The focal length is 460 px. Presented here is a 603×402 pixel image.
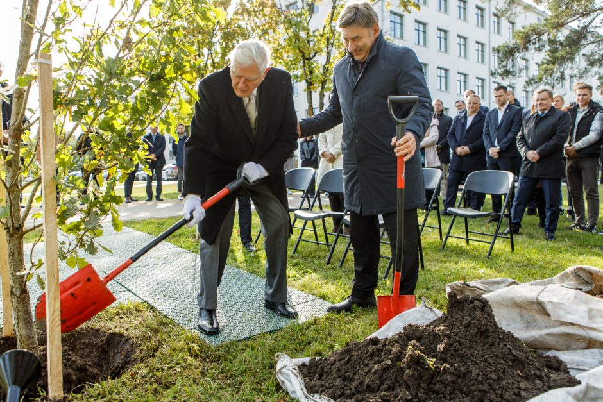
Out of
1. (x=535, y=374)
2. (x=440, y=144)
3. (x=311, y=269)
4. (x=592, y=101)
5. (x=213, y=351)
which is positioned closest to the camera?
(x=535, y=374)

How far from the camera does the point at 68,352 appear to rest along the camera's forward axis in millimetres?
2693

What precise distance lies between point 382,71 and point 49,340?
2.48 metres

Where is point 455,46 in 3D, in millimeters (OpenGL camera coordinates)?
(12066, 12141, -36500)

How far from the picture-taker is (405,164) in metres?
3.13

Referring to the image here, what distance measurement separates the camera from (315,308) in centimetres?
363

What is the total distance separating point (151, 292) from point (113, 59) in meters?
2.39

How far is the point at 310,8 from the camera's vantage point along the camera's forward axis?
16.5 meters

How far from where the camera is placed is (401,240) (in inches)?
113

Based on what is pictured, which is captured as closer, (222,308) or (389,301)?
(389,301)

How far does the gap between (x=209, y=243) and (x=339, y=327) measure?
1.08 meters

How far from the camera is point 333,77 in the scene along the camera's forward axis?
362 centimetres

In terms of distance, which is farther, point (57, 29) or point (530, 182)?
point (530, 182)

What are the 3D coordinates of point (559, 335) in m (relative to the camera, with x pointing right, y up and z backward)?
(1.40, -0.73, -2.52)

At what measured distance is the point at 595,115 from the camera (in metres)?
6.95

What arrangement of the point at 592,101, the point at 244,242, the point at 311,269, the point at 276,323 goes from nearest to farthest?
the point at 276,323
the point at 311,269
the point at 244,242
the point at 592,101

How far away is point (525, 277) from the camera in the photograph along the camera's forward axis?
4375mm

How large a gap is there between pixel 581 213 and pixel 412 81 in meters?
5.23

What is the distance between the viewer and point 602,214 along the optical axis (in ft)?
27.3

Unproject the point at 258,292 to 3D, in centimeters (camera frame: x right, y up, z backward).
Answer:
(-37, -80, -408)

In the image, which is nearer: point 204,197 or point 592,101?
point 204,197

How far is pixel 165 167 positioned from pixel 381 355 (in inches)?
1366

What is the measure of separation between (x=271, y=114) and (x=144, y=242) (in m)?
3.79
